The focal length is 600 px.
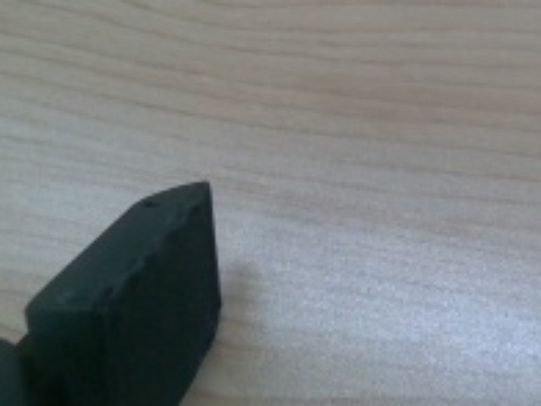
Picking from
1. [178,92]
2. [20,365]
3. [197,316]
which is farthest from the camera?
[178,92]

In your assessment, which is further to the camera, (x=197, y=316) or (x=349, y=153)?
(x=349, y=153)

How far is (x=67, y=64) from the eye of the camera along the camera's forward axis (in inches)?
5.55

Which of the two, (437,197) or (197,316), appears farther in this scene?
(437,197)

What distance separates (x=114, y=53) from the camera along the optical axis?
0.140m

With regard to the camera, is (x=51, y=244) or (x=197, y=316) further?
(x=51, y=244)

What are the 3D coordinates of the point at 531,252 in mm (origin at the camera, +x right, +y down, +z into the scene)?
(47, 9, 102)

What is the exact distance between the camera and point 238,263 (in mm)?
112

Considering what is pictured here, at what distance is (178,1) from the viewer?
145mm

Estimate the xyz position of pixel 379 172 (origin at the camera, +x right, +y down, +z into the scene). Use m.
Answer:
(0.021, -0.006, 0.115)

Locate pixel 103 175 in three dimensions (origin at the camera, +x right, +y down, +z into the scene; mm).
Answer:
(-32, -6, 126)

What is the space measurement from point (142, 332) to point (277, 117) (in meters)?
0.065

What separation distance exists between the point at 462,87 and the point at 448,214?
30 mm

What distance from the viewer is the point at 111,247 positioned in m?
0.075

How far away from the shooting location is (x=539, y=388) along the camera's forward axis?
0.302 ft

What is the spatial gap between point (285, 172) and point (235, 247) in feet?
0.058

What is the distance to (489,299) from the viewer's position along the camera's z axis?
0.329 ft

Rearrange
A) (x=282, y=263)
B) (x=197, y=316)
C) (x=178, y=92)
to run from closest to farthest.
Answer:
(x=197, y=316)
(x=282, y=263)
(x=178, y=92)

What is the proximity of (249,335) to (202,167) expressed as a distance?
0.036 m

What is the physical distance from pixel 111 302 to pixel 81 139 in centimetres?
7.3

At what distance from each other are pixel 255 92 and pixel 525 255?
65 millimetres

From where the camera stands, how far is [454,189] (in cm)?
11.1

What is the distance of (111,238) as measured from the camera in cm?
7.7
